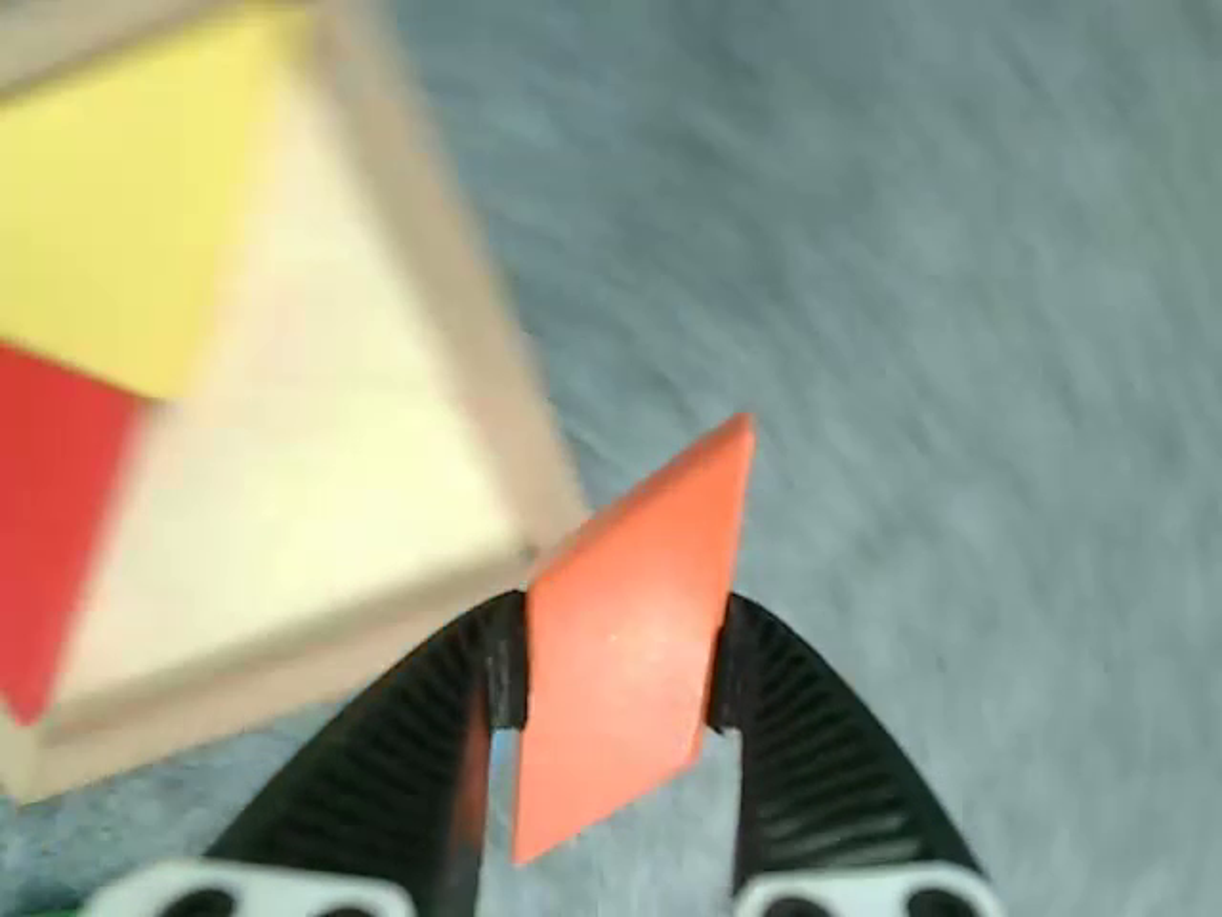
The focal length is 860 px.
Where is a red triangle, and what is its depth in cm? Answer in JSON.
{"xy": [65, 425], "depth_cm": 14.5}
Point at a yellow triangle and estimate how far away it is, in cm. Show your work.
Pixel: (125, 153)
Edge pixels: (67, 364), (153, 39)
Apparent size = √((153 - 67)² + (364 - 39)²) = 336 px
Physical size ≈ 5.3 cm
Distance = focal length × physical size / apparent size = 860 × 5.3 / 336 = 13.6 cm
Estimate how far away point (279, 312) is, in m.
0.151
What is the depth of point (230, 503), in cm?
15.9
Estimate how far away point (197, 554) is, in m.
0.160
